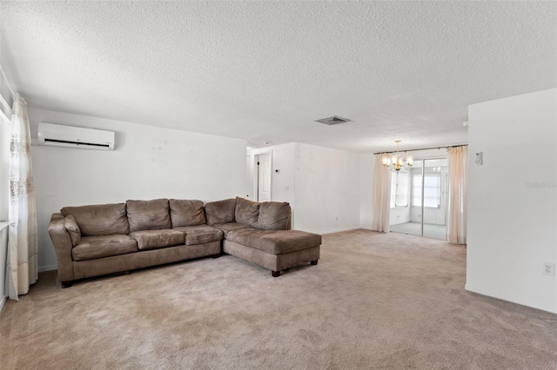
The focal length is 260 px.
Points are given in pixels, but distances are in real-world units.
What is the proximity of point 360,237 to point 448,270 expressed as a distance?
8.13 feet

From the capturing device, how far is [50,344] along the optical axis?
1.93m

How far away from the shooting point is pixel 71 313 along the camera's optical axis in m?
2.39

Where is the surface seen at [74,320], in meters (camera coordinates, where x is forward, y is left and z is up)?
(2.27, 1.78, -1.19)

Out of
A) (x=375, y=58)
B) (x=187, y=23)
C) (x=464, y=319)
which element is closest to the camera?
(x=187, y=23)

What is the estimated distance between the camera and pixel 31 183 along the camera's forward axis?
3.04 m

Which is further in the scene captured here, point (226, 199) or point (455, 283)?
point (226, 199)

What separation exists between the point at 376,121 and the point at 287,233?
216 centimetres

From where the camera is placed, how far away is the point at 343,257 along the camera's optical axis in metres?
4.46

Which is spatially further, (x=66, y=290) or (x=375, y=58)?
(x=66, y=290)

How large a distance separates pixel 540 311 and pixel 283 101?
3449 mm

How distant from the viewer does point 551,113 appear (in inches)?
102

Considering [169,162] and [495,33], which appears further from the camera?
[169,162]

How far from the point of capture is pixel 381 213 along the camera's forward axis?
7.12 meters

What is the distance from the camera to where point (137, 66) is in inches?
88.4

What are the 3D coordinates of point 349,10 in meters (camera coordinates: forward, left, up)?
(1.48, -0.40, 1.00)

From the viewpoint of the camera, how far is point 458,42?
1.77 m

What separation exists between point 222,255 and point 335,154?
4.11 m

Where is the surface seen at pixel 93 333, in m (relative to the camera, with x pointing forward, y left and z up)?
(2.08, 1.48, -1.19)

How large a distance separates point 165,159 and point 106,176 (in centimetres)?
96

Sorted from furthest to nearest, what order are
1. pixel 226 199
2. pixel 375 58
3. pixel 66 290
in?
pixel 226 199 > pixel 66 290 > pixel 375 58

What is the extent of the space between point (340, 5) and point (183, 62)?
53.1 inches

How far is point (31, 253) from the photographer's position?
3059 millimetres
